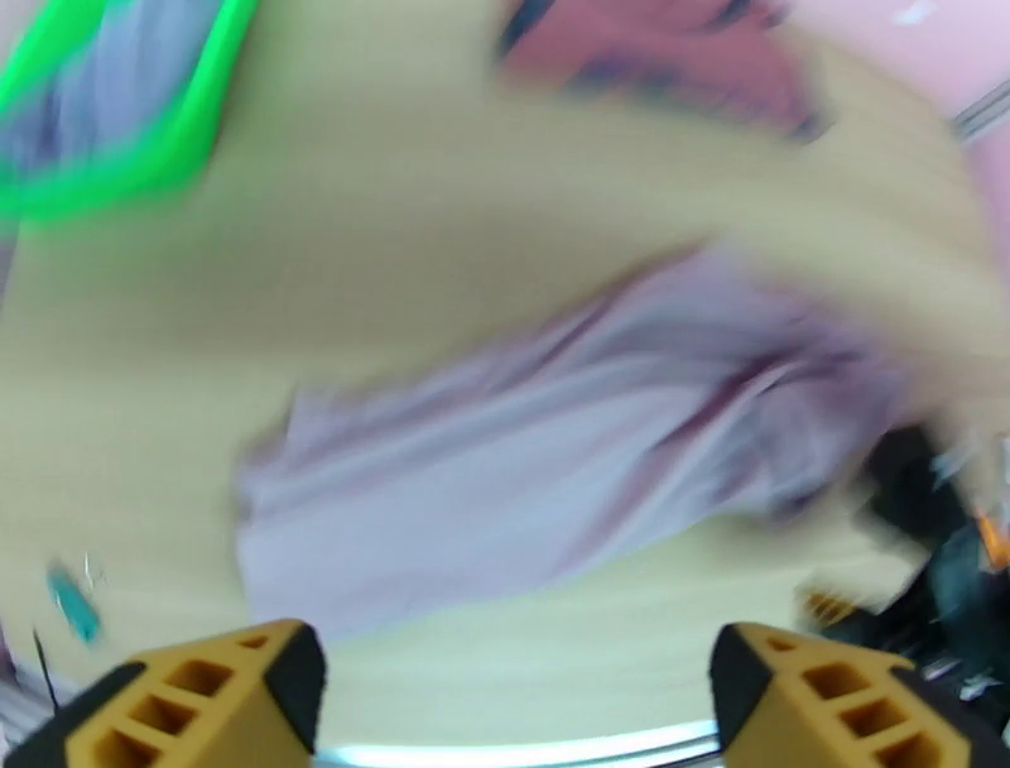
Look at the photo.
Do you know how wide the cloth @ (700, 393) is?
144 millimeters
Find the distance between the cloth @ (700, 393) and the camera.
331 millimeters
